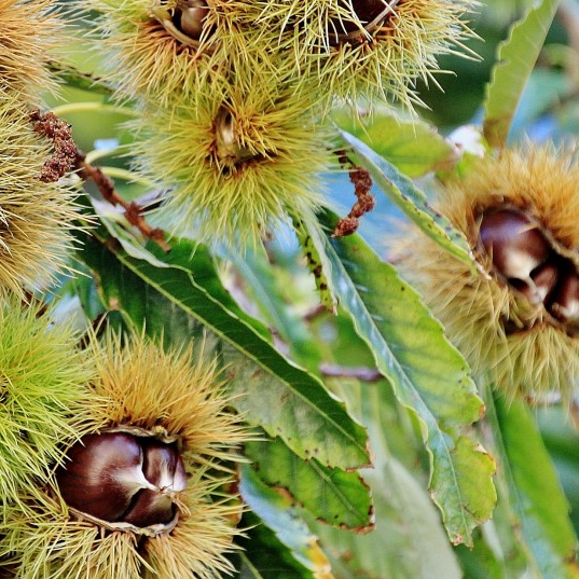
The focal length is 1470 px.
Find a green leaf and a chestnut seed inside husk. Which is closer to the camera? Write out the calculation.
Green leaf: at (421, 380), depth ≈ 37.5 cm
Chestnut seed inside husk: at (123, 479), depth ≈ 33.1 cm
Comparison: 33.1 < 37.5
Closer to the camera: chestnut seed inside husk
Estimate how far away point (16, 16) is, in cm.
34.7
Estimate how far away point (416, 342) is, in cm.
37.7
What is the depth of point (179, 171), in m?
0.359
